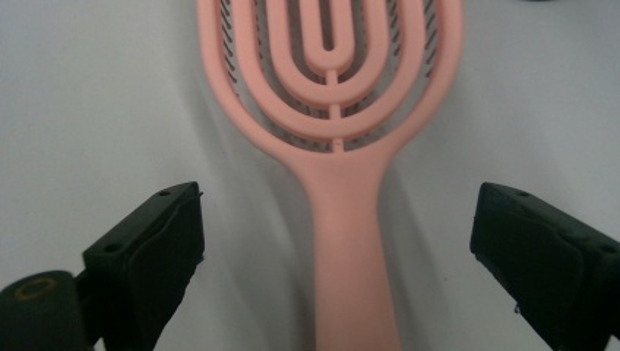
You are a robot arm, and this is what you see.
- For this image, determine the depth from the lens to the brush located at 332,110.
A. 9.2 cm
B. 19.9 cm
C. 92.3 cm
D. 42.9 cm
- A
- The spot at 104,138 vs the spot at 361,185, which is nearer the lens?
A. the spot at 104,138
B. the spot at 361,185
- B
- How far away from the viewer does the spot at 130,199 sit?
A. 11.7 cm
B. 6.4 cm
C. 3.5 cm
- A
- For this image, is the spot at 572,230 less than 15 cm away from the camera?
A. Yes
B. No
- A
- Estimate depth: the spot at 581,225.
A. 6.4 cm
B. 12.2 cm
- A
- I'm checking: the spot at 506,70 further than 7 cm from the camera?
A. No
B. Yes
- B
